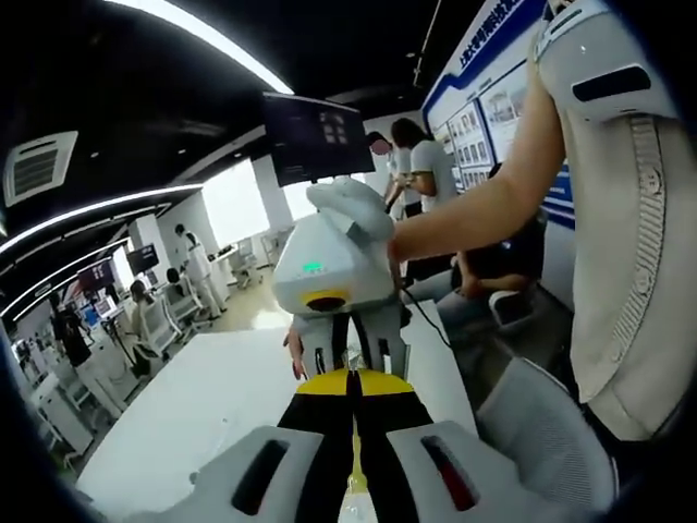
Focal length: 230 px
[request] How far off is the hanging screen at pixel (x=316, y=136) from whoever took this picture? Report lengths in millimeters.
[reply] The depth is 782 millimeters.
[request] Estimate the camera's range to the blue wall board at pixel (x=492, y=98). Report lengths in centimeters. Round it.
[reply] 141 centimeters or so.
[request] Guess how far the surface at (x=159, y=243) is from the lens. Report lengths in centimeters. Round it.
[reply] Depth: 468 centimeters.
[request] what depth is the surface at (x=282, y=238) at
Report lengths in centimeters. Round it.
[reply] Around 488 centimeters.
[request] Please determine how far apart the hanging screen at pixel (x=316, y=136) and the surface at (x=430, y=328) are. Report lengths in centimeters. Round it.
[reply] I get 78 centimeters.
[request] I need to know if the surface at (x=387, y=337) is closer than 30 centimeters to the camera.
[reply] yes
